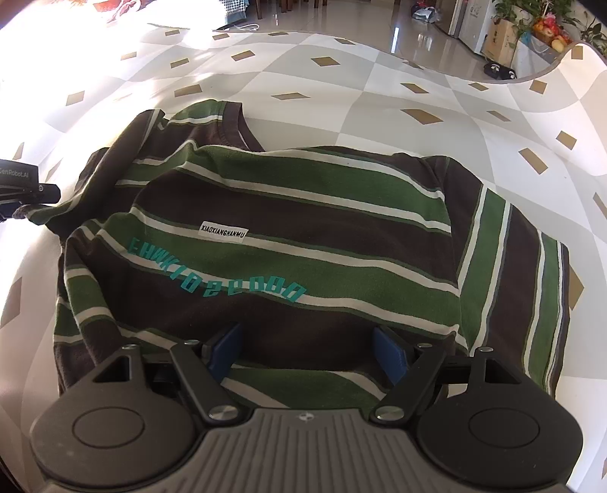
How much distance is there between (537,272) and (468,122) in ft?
0.763

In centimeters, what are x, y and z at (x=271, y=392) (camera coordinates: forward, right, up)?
(13.5, -1.8, -6.6)

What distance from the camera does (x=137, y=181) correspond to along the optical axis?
0.214 metres

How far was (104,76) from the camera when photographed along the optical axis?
41.7cm

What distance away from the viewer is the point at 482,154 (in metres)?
0.261

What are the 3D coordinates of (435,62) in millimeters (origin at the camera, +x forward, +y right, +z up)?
(1461, 914, 1415)

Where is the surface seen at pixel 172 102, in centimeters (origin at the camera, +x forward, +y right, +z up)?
(31.9, -18.8, 22.6)

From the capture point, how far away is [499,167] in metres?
0.254

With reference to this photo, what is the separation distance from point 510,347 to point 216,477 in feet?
0.654

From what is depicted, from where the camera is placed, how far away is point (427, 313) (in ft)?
0.520

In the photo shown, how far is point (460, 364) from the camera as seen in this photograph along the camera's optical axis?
0.259 feet

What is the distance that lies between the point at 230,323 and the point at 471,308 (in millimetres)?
154

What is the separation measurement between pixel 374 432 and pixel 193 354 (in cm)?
6.1

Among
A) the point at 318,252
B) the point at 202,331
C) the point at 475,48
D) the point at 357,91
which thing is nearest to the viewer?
the point at 202,331

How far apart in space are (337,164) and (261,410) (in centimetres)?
18.0

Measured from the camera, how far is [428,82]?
450 millimetres

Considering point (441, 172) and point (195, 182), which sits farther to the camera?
point (441, 172)

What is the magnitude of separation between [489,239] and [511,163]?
0.503 feet

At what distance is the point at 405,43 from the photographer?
5.398 feet

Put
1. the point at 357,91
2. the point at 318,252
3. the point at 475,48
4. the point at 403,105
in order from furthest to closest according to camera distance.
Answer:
the point at 475,48
the point at 357,91
the point at 403,105
the point at 318,252

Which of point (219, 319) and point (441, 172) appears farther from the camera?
point (441, 172)

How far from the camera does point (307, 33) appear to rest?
1.749 feet

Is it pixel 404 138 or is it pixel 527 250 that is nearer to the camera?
pixel 527 250
